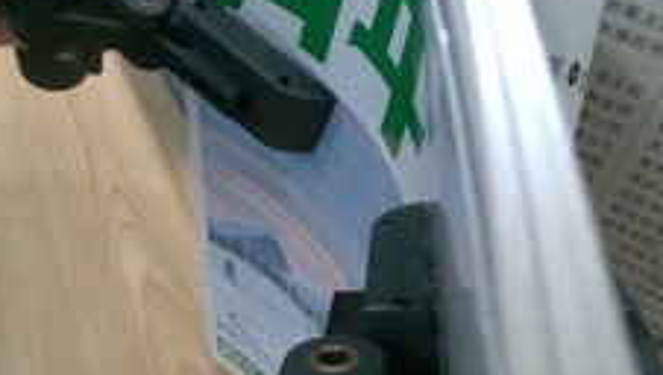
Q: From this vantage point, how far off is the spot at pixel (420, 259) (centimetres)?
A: I'd say 9.4 cm.
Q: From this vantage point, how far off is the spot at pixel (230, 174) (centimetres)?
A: I'd say 20.9 cm.
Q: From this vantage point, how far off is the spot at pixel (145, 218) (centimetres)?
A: I'd say 37.0 cm.
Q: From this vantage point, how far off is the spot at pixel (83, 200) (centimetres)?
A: I'd say 38.2 cm.
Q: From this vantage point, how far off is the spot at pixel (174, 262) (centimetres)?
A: I'd say 34.8 cm.
